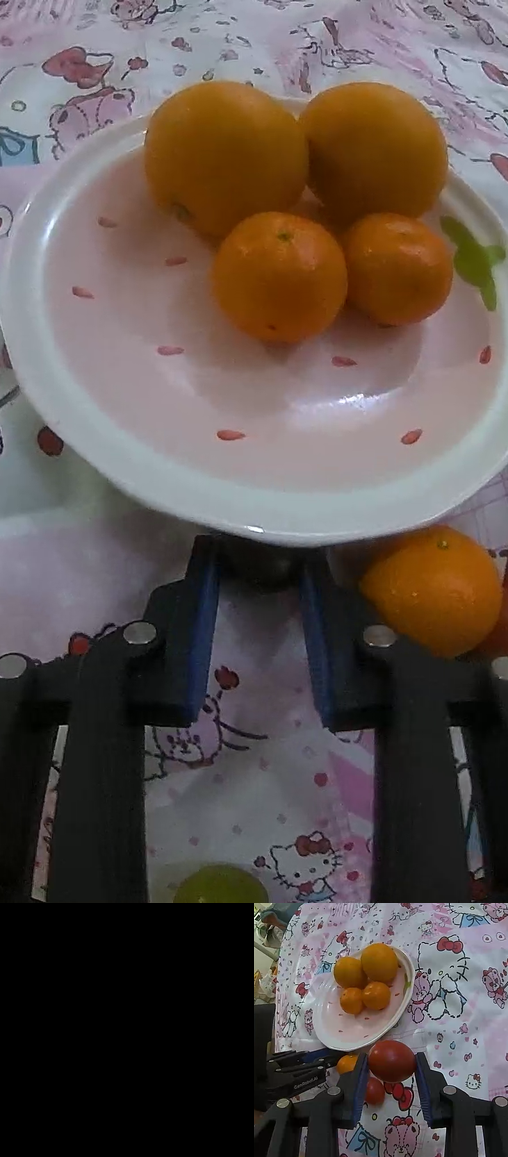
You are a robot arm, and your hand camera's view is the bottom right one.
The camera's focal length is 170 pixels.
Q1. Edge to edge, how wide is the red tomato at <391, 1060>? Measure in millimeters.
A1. That'd be about 29 millimeters.

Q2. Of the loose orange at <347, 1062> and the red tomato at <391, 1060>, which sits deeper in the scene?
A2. The loose orange is more distant.

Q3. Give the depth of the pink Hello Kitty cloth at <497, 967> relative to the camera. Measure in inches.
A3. Around 7.5 inches.

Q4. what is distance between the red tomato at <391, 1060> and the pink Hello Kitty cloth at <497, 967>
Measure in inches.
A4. It comes to 7.3 inches.

